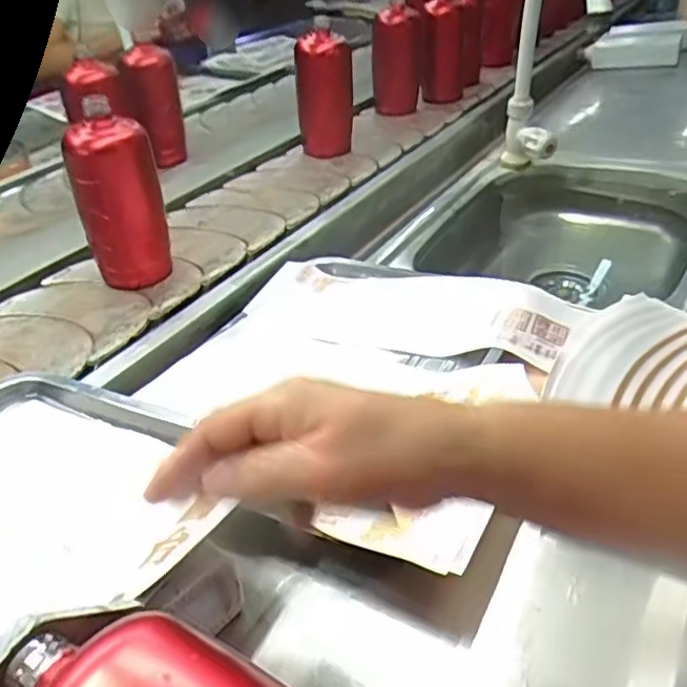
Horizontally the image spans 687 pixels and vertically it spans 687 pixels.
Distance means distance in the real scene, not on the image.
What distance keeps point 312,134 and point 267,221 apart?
293 mm

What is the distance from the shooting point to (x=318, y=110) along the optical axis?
1.038 metres

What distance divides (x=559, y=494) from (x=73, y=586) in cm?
26.6

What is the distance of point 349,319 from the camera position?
2.169 feet

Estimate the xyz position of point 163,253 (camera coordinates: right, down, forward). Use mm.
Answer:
(-194, -97, 715)

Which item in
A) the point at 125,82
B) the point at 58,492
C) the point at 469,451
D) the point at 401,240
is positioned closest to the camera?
the point at 469,451

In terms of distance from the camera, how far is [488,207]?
1031mm

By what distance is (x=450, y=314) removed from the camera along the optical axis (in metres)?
0.622

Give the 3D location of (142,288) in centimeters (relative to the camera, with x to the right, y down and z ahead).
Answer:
(-21.9, -6.0, 72.0)

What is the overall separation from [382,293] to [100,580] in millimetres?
408

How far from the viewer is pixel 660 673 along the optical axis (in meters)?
0.354

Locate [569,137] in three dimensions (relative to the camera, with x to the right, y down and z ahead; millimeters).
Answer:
(439, -400, 1285)

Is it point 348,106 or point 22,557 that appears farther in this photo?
point 348,106

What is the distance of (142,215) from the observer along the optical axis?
2.260ft

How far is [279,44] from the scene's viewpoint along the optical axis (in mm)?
1605

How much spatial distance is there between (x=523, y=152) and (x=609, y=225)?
0.192 meters

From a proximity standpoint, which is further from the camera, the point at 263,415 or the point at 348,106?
the point at 348,106

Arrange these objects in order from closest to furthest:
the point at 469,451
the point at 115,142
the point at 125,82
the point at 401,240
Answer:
the point at 469,451, the point at 115,142, the point at 401,240, the point at 125,82

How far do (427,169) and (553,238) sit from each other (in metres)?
0.207

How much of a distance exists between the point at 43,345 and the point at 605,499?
0.535m

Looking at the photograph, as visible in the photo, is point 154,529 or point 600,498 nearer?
point 600,498

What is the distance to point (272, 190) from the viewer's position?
3.099 ft

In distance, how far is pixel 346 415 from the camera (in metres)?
0.270
